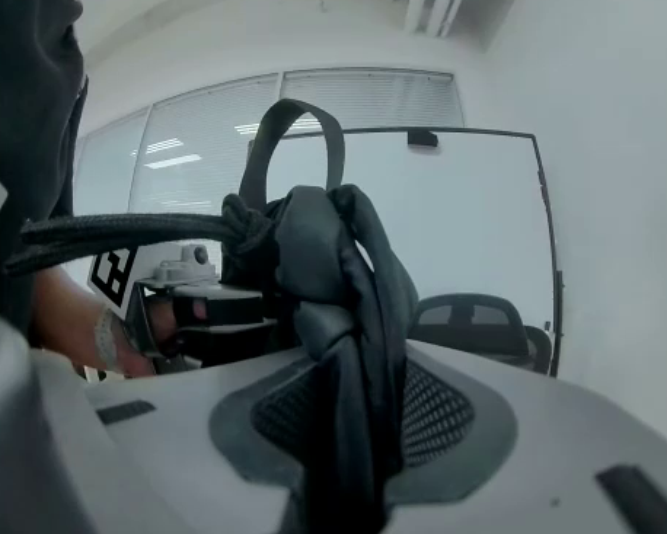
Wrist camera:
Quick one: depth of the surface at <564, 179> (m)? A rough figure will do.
Maybe 0.58 m.
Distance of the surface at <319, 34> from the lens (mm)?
About 1023 mm.
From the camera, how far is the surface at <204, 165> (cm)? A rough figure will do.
117 cm.
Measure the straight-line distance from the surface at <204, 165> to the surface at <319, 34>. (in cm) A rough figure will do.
It's about 118 cm.
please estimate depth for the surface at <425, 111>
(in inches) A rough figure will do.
Maybe 39 in.
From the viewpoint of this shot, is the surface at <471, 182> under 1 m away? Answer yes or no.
Yes
